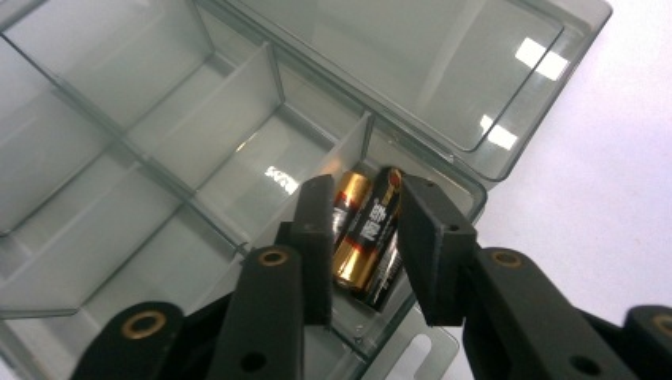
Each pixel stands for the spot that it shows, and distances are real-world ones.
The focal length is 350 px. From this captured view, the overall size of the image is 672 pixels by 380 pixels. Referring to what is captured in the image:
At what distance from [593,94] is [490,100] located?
5.3 cm

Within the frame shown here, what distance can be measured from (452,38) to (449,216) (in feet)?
0.45

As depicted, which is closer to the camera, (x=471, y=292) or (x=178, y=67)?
(x=471, y=292)

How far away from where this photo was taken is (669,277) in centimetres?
14.3

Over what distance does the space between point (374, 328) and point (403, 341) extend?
0.110 ft

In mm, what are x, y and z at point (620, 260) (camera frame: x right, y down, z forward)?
(122, 30, 146)

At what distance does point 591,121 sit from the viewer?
166 mm

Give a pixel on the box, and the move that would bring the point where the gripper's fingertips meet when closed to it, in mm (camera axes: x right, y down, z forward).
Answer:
(240, 95), offset (-47, -44, 24)

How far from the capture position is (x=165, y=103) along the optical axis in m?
0.17

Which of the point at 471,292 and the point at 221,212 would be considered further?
the point at 221,212

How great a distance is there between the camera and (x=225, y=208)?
0.15 m

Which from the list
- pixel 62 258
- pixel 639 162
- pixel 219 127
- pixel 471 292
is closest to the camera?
pixel 471 292

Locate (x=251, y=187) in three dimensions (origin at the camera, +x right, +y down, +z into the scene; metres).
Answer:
(-0.038, -0.001, 0.155)

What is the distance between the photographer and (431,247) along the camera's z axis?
0.239ft

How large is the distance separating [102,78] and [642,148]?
0.24 metres

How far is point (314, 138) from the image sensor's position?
0.535ft

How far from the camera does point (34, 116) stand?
12.6 cm

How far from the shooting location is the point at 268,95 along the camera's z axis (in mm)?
153
